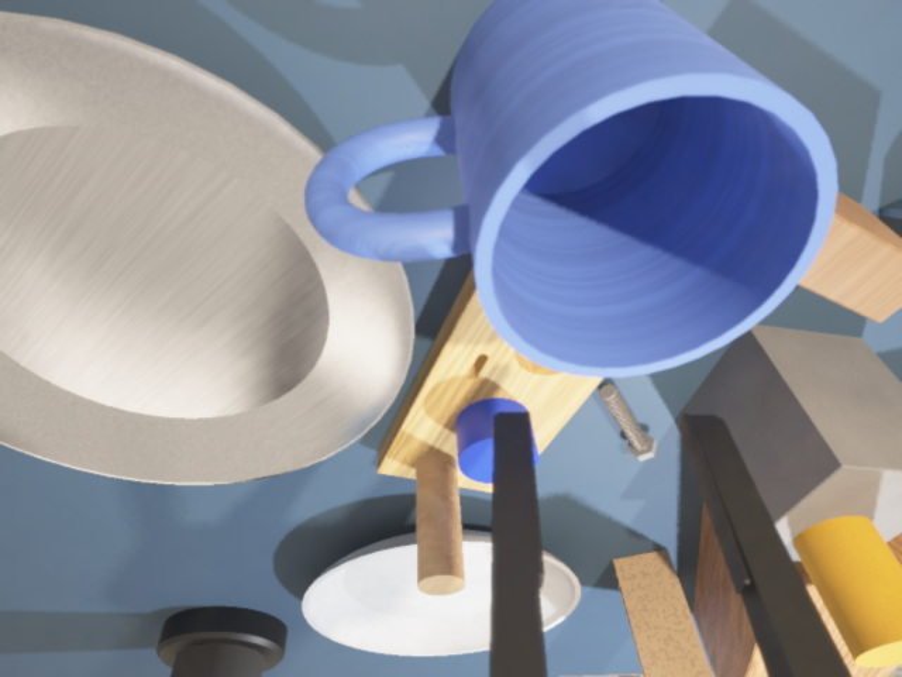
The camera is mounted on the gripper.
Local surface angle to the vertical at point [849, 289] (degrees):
90
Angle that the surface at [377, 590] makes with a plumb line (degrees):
90
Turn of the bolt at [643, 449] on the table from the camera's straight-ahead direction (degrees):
27
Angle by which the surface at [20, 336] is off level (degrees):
0
